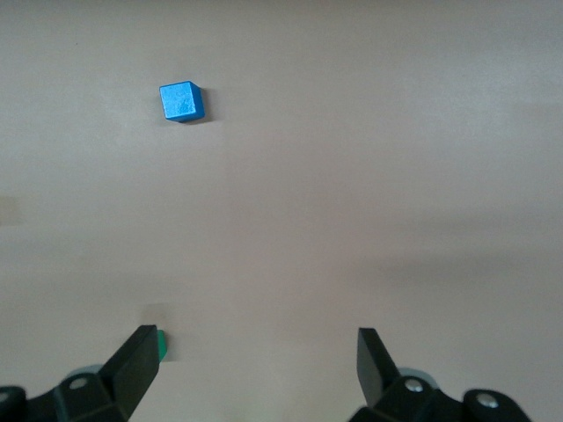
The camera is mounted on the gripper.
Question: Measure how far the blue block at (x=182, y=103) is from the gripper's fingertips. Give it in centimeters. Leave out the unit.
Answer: 43.1

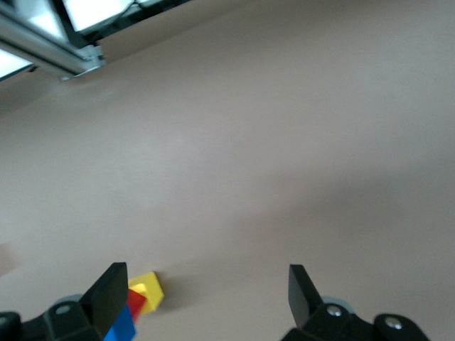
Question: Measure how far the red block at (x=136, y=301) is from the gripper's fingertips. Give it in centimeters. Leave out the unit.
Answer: 32.4

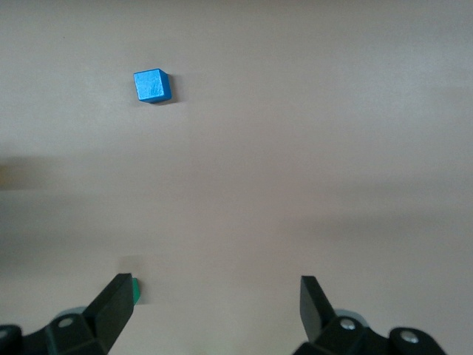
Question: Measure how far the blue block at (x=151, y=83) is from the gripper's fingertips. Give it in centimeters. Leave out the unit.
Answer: 43.5

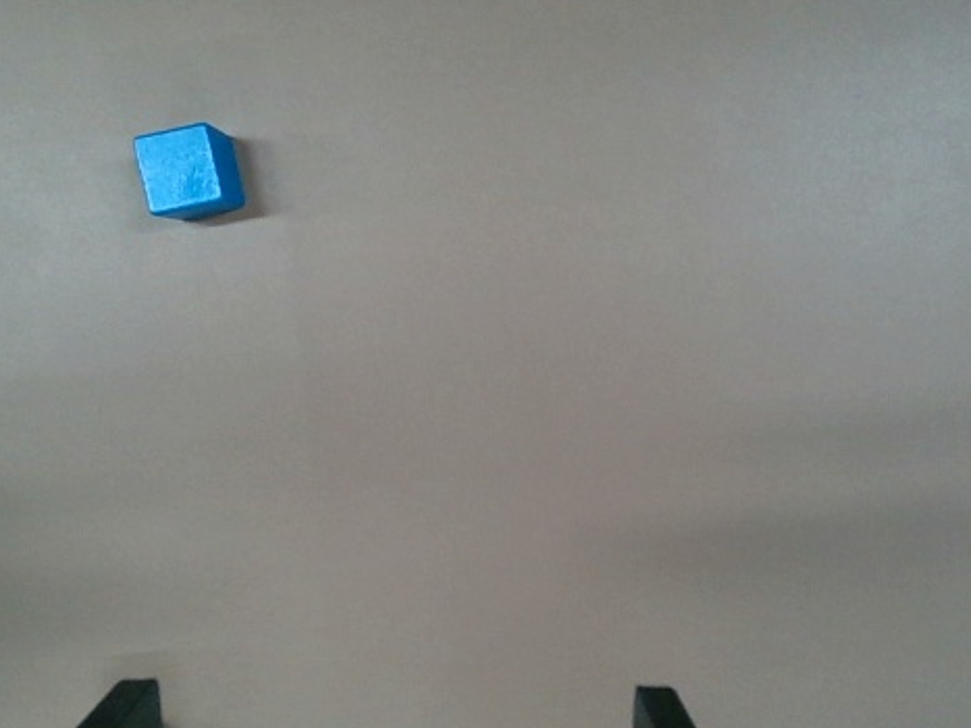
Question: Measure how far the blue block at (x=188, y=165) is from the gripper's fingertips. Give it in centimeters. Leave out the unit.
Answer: 42.9

